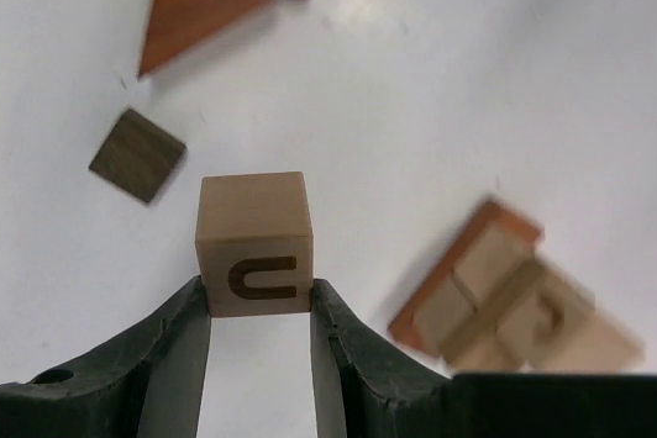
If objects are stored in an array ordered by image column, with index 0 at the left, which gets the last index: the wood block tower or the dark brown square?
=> the wood block tower
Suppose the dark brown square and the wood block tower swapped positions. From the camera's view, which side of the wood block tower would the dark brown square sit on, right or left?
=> right
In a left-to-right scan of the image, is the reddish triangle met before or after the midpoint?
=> before
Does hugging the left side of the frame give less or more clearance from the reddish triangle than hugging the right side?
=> less
